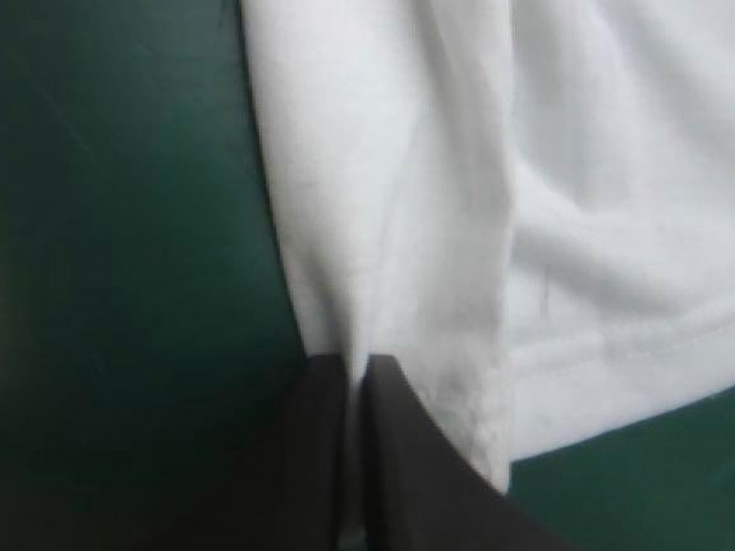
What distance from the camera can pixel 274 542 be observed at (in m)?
0.06

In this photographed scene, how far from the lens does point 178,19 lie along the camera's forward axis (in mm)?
106

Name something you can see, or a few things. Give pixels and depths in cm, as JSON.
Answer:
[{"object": "T-shirt", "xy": [458, 189], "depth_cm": 12.3}]

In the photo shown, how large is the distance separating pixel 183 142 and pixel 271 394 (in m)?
0.05

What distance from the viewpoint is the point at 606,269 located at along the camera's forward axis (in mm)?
132

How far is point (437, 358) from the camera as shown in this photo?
0.13 metres

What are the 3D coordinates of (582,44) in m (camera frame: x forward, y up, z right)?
(0.124, 0.046, 0.042)

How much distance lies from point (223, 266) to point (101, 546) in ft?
0.18

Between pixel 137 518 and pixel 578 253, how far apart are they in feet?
0.32

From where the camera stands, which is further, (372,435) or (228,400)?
(228,400)

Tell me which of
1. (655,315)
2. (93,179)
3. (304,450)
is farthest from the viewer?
(655,315)

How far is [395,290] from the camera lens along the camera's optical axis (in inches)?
4.86

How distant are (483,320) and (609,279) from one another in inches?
1.14

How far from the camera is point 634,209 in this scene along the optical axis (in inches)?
5.33

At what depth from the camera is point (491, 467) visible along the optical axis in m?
0.13

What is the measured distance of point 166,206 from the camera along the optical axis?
11.0 cm

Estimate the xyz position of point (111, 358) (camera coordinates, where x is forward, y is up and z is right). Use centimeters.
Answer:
(11.2, -1.5, -4.5)
